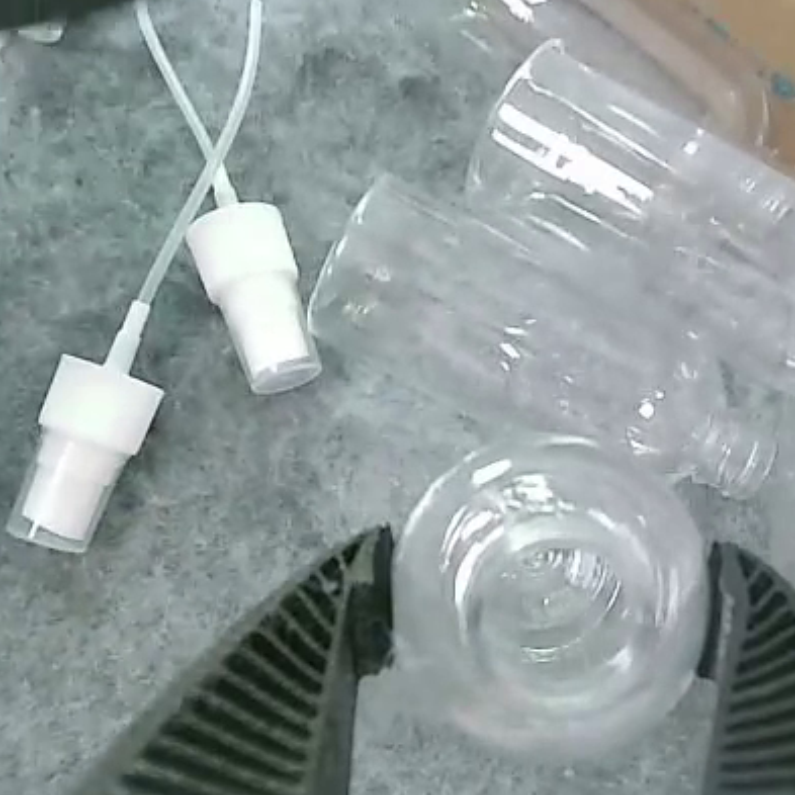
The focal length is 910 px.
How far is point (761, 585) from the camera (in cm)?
12.5
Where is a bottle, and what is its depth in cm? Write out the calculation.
Location: (456, 302)
Edge pixels: (329, 258), (728, 411)
Apparent size = sqrt((728 - 329)^2 + (411 - 258)^2) = 427 px
Actual size ≈ 11.2 cm
Depth = focal length * actual size / apparent size = 910 * 11.2 / 427 = 23.9 cm
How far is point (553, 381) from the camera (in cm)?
23.8
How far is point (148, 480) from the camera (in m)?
0.219
